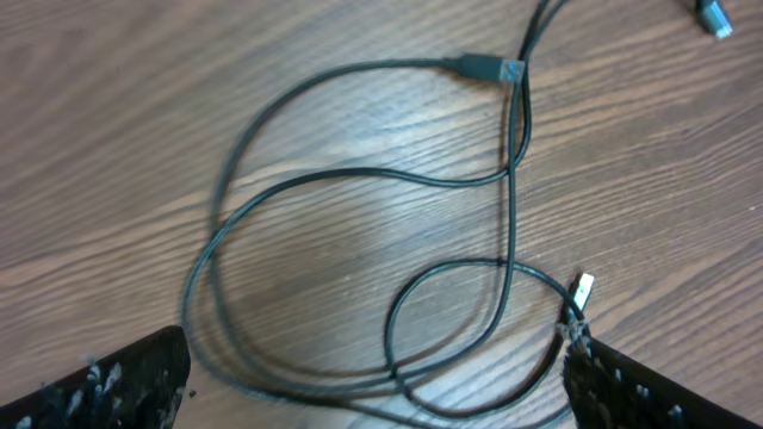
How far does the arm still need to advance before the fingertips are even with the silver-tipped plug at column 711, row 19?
21.9 centimeters

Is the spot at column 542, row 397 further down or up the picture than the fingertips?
Down

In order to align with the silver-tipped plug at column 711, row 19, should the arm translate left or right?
Right

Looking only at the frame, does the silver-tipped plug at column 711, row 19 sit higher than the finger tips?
Yes

